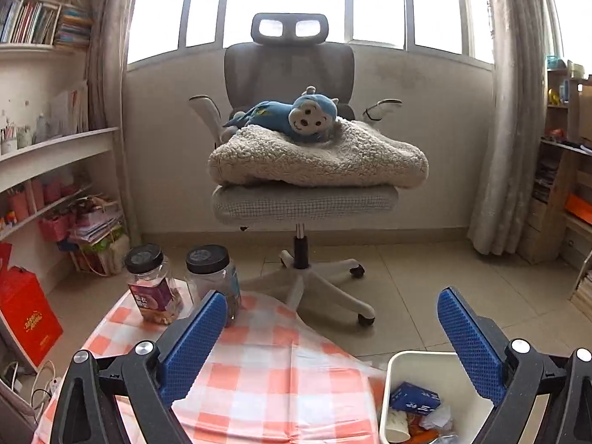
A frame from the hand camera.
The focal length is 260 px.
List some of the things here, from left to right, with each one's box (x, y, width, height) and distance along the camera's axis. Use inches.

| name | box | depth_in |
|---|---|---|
| clear jar with black lid | [124, 244, 59, 81] | 17.1 |
| clear jar with black lid | [186, 245, 55, 81] | 18.1 |
| gray office chair | [190, 14, 211, 312] | 35.7 |
| blue plush toy | [222, 86, 116, 56] | 23.1 |
| white paper cup | [385, 408, 25, 36] | 15.7 |
| blue box | [390, 382, 51, 33] | 17.3 |

